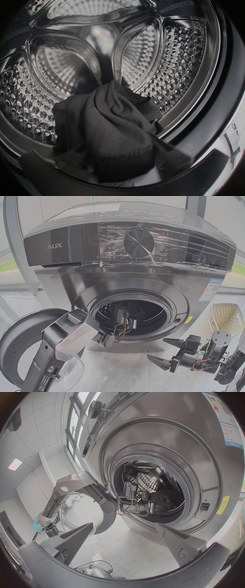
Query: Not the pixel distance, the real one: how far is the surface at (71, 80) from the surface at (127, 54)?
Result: Approx. 21.1 cm
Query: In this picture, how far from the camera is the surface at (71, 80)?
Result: Approx. 19.1 cm
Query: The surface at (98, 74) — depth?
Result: Approx. 19.2 cm
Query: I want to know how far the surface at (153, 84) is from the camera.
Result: Approx. 25.9 cm
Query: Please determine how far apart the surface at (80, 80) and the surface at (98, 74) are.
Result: Approx. 7.0 cm
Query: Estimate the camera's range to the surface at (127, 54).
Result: Approx. 19.4 cm
